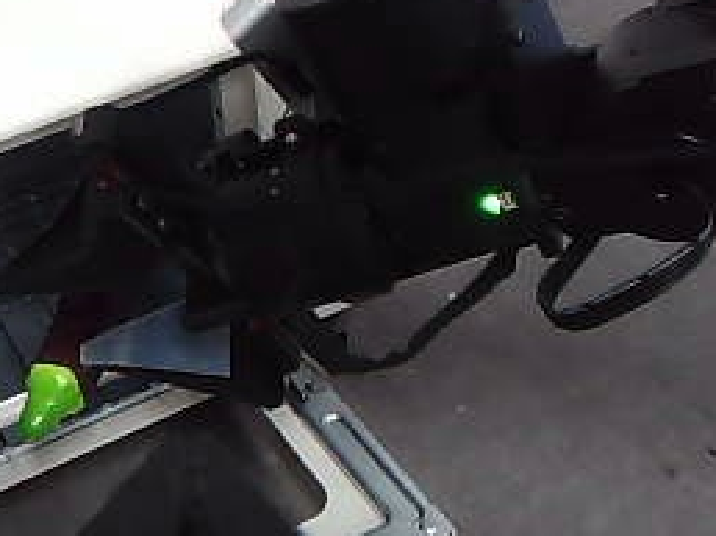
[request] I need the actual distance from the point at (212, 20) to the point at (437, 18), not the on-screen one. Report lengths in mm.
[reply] About 171 mm.
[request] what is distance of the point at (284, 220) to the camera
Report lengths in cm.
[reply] About 45.0 cm.
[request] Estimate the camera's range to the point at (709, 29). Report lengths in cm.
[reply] About 39.0 cm.
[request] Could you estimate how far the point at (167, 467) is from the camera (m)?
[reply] About 0.121 m.
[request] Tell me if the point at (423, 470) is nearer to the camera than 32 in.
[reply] Yes.
